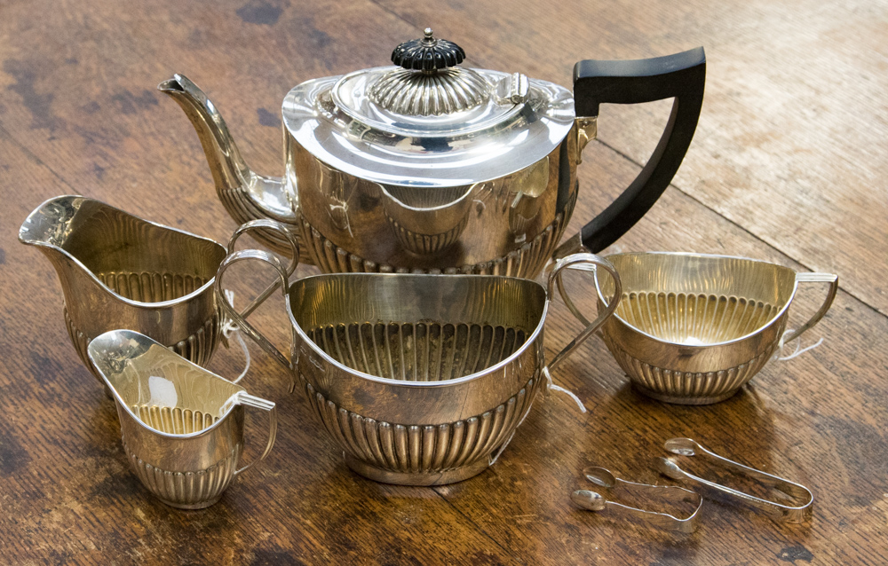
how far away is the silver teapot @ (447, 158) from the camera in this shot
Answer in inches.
26.1
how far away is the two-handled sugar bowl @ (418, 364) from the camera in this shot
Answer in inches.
27.4
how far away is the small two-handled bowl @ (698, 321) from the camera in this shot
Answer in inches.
29.3
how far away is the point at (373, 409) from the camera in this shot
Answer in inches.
24.5
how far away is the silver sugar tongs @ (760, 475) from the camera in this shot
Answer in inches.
26.4
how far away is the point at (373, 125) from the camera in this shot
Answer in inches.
26.6
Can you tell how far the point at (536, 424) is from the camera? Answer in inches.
27.5
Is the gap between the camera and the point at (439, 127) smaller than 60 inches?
Yes.
